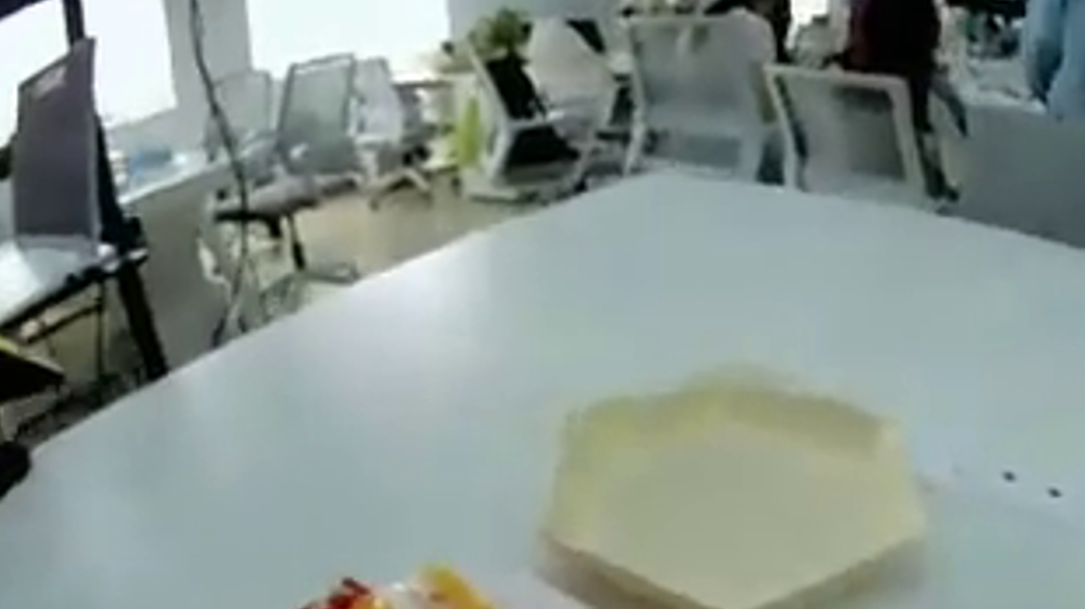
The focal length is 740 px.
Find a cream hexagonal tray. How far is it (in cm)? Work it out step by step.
Position in the image: (729, 498)
Edge pixels: (551, 502), (918, 502)
Size in pixels = 918 - 551 = 367 px
Physical size ≈ 20.1 cm
Depth = focal length · physical size / size in pixels = 740 · 20.1 / 367 = 40.5 cm
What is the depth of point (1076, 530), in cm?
38.8
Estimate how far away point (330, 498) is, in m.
0.444
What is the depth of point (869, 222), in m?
0.913
